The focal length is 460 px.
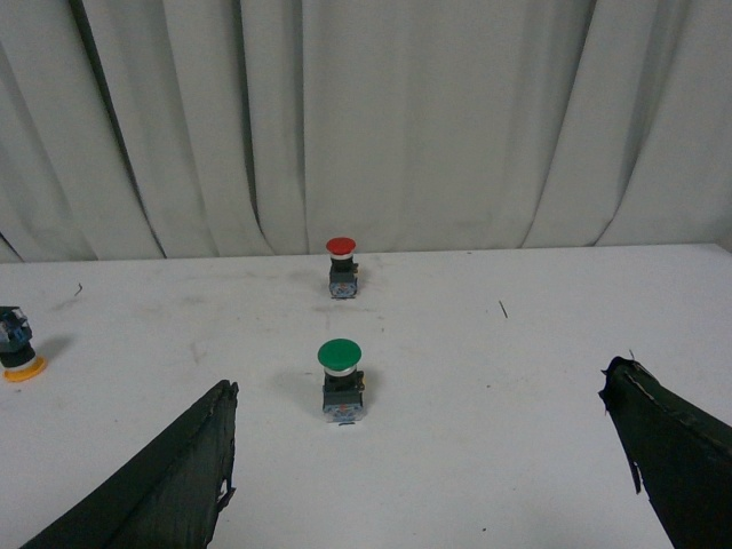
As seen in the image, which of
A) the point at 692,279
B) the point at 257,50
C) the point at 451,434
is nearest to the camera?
the point at 451,434

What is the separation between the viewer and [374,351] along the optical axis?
0.51 m

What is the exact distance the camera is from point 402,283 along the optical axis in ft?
2.08

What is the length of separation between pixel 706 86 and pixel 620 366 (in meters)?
0.63

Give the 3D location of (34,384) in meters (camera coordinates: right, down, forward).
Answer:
(-0.354, 0.112, 0.481)

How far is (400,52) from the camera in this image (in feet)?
1.75

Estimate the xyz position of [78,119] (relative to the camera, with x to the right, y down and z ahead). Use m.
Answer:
(-0.361, -0.201, 0.565)

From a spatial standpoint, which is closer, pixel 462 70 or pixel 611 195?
pixel 462 70

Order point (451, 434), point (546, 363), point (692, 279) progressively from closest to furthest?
point (451, 434) < point (546, 363) < point (692, 279)

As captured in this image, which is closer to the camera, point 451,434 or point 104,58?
point 451,434

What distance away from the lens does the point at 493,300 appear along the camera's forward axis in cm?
59.3

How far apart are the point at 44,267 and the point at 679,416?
2.731 feet

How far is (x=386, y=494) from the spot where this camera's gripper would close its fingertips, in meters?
0.30

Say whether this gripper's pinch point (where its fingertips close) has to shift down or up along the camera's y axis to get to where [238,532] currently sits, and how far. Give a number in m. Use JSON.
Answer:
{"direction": "down", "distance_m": 0.168}

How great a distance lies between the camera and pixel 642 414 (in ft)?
0.29

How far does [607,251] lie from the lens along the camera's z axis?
70.1 centimetres

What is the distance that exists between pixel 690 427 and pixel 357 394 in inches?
13.62

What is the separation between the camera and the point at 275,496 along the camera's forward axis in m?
0.36

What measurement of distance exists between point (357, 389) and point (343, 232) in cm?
32.4

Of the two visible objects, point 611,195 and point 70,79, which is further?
point 611,195

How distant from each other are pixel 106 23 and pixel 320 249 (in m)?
0.38

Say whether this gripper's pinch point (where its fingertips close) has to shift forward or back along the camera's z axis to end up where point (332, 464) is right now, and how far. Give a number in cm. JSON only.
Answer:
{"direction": "forward", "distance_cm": 28.8}

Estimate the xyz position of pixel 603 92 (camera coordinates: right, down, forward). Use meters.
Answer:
(0.291, -0.231, 0.555)

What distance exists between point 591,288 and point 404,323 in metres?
0.27

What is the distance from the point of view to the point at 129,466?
0.07 meters

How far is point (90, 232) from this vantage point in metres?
0.67

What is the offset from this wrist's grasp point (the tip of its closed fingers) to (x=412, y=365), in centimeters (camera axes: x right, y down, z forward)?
(4.1, 7.0, 39.2)
